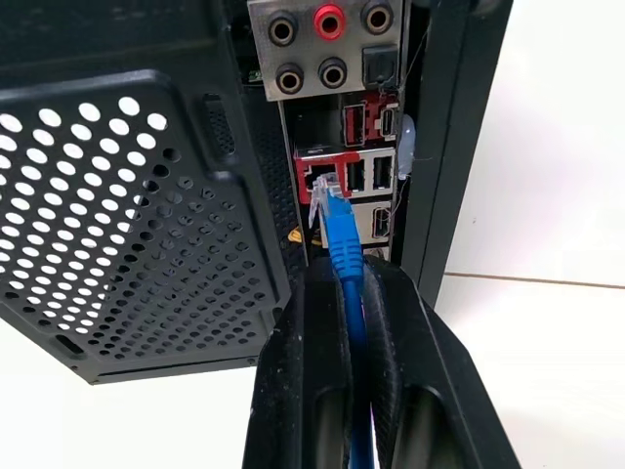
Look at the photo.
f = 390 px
Question: The spot at pixel (129, 306) is how far from the camera?
Answer: 15.6 centimetres.

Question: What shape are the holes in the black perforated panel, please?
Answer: Round or slightly oval

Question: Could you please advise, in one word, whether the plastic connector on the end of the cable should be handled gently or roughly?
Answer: Gently

Question: Estimate the camera's range to the port seen at (312, 177).
Answer: 12.5 centimetres.

Question: how far away is the spot at pixel (386, 27) from the camera in this shot
Answer: 9.1 centimetres.

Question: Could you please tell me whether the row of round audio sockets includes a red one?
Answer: Yes, one of the round audio sockets is red.

